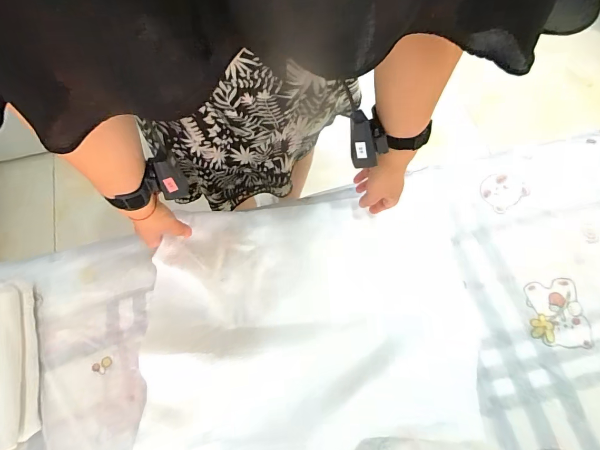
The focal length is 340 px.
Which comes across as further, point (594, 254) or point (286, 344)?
point (594, 254)

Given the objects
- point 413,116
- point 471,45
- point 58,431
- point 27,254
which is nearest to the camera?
point 471,45

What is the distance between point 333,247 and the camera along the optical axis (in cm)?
61.5

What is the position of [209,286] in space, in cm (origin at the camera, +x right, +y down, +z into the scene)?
(-15.6, 10.6, 58.3)

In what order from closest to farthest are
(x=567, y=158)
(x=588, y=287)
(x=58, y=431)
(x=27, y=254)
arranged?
(x=58, y=431), (x=588, y=287), (x=567, y=158), (x=27, y=254)

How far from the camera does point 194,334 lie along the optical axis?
0.552 metres

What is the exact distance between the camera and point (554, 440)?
0.515 metres

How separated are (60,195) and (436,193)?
1210 millimetres

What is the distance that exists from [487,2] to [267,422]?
0.539m

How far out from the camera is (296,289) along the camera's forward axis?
582 mm

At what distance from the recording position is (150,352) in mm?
527

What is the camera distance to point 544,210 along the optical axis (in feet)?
2.101

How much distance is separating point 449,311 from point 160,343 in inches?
18.89

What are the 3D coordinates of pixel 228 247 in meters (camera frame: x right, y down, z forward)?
(-0.128, 0.039, 0.600)

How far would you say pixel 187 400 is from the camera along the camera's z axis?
0.508 metres

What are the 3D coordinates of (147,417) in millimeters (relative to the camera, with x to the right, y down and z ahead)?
(-221, 279, 493)

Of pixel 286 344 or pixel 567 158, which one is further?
pixel 567 158

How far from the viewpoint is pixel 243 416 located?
50.3cm

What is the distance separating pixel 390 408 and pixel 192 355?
1.042ft

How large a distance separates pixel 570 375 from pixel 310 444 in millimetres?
426

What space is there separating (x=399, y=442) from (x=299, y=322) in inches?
8.88

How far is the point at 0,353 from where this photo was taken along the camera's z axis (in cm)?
47.8

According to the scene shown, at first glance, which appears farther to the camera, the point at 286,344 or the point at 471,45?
the point at 286,344
